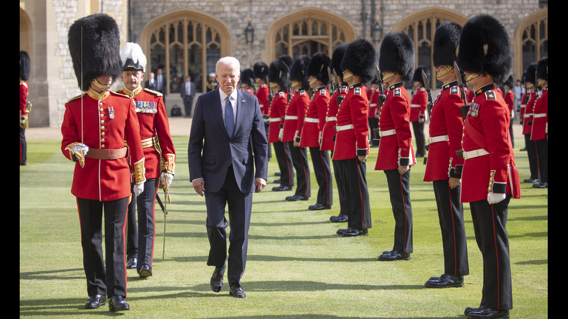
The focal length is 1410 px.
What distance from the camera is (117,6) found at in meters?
42.9

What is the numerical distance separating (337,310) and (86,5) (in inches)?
1242

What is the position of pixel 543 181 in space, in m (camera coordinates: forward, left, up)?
(19.52, -3.58, -0.30)

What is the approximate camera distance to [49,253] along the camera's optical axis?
443 inches

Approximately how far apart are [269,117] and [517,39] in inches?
1023

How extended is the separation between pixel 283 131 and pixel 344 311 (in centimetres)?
1046

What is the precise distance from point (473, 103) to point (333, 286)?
1.90 metres

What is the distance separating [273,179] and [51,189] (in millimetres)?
4208

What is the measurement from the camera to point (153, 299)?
346 inches

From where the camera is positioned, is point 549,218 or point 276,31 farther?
point 276,31

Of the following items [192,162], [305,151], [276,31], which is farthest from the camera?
[276,31]

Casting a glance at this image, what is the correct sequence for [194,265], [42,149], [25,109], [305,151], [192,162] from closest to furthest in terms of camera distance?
[192,162]
[194,265]
[305,151]
[25,109]
[42,149]

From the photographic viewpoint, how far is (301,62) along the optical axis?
19.2 metres

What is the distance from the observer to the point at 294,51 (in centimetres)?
4725

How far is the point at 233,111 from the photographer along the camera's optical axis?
9070 millimetres

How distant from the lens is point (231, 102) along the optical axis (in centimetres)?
908

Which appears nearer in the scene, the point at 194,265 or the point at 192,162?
the point at 192,162

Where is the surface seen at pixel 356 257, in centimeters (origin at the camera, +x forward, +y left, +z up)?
(1115, -57, -78)

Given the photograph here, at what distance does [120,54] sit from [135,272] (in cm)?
160

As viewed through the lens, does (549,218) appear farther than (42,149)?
No

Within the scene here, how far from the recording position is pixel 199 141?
9.03 meters

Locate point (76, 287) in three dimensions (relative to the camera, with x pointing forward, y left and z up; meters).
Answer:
(9.30, 1.36, -0.84)

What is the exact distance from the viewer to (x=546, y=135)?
1930cm
